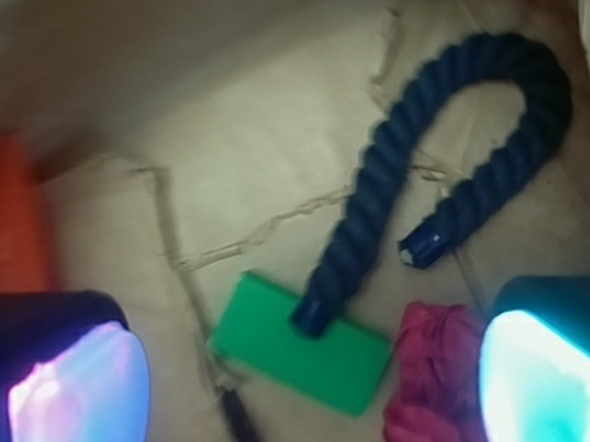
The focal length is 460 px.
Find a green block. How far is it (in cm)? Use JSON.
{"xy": [304, 347], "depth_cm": 16.6}
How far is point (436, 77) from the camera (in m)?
0.178
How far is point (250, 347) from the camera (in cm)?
16.8
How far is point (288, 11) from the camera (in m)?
0.194
